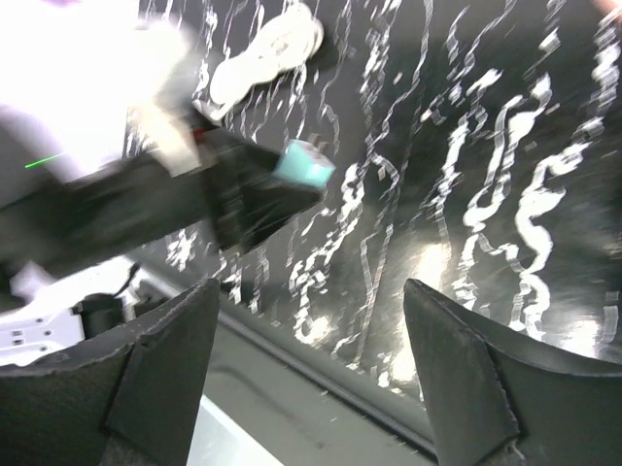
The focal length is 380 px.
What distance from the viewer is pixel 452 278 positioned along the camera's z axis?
1.065 feet

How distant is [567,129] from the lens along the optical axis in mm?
270

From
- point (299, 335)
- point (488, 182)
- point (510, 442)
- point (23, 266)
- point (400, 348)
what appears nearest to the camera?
point (510, 442)

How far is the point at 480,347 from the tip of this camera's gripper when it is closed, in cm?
7.8

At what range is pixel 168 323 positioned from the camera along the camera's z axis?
9.8 centimetres

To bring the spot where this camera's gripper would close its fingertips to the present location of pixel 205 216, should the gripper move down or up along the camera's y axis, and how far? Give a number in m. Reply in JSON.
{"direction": "up", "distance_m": 0.033}

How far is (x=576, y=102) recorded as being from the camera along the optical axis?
26.6cm

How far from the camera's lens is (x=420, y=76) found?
13.39 inches

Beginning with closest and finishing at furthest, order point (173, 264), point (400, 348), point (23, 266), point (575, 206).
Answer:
1. point (23, 266)
2. point (575, 206)
3. point (400, 348)
4. point (173, 264)

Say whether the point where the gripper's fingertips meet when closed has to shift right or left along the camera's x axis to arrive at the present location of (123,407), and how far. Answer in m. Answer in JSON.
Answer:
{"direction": "left", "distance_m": 0.036}

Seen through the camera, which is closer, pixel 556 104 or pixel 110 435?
pixel 110 435

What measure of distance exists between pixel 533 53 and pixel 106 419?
34.1cm

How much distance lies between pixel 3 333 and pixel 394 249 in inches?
17.48

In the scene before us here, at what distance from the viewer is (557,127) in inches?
10.78

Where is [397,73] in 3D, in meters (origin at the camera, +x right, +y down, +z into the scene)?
(0.078, -0.153, 0.354)

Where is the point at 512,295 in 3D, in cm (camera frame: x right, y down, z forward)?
(15.4, 4.6, 29.4)

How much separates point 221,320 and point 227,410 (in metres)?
0.121

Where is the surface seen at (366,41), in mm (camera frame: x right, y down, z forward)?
(52, -194, 375)

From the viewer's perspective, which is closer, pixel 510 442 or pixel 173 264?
pixel 510 442

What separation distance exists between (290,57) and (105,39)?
0.817ft

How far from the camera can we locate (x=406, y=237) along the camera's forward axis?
0.351 meters

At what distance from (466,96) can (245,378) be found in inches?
16.26

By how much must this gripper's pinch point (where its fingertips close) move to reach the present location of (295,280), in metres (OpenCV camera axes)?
(-0.020, 0.030, 0.291)

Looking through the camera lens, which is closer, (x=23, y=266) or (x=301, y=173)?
(x=23, y=266)

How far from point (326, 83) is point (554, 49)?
0.698 ft

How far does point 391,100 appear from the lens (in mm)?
359

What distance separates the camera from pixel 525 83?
11.27 inches
